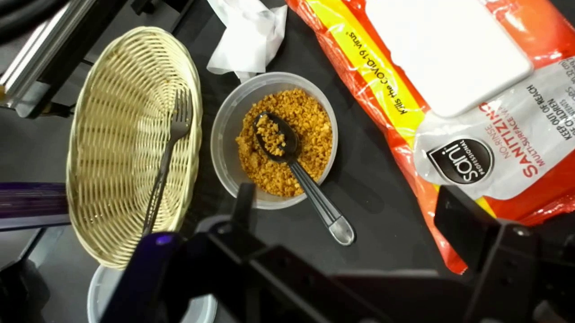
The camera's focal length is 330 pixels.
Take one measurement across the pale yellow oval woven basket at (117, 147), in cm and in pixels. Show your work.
True size ~ 23.8 cm
Edges: (119, 268), (149, 26)
Apparent size = sqrt((149 - 119)**2 + (268 - 26)**2) = 244 px
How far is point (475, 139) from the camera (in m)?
0.220
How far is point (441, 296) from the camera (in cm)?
8.7
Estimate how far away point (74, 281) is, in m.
0.412
